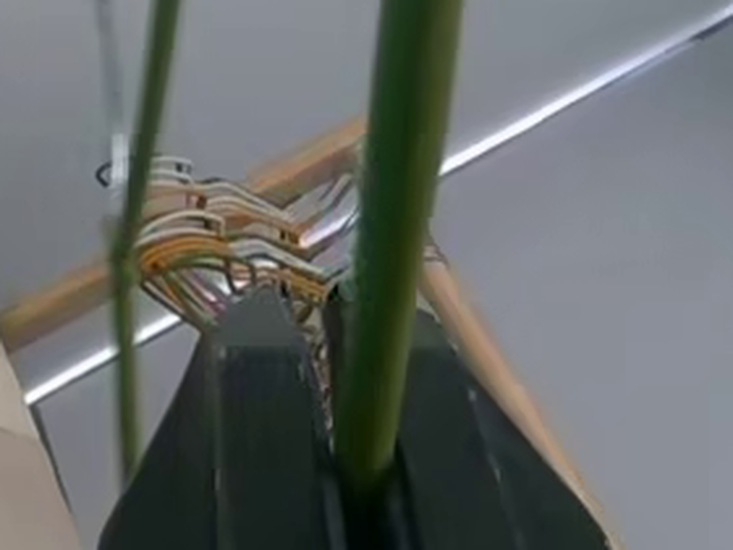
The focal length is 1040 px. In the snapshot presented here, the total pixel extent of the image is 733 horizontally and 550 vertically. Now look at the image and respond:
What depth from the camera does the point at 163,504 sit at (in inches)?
2.56

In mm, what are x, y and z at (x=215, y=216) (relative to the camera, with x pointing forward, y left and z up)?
(716, 106, 41)

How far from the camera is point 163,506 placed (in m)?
0.065

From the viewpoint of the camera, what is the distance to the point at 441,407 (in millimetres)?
72

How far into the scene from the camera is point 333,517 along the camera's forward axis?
0.064 meters

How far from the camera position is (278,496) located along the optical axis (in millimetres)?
64

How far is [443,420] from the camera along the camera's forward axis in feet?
0.232

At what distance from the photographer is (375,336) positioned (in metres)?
0.067

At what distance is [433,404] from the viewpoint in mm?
72

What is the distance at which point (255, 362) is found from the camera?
0.074m
